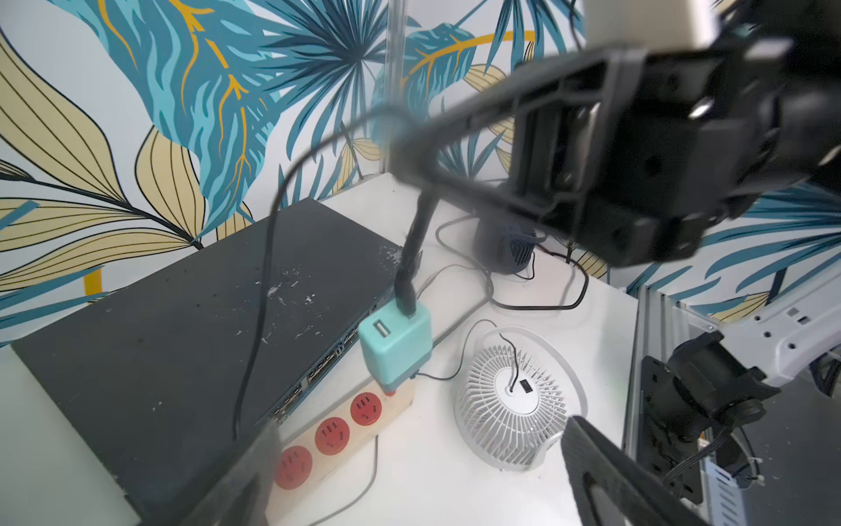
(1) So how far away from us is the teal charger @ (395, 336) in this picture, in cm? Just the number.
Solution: 15.8
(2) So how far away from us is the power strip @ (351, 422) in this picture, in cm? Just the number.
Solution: 34.3
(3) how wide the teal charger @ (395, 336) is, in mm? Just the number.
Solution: 43
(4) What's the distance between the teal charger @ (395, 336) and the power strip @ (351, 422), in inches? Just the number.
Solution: 9.5
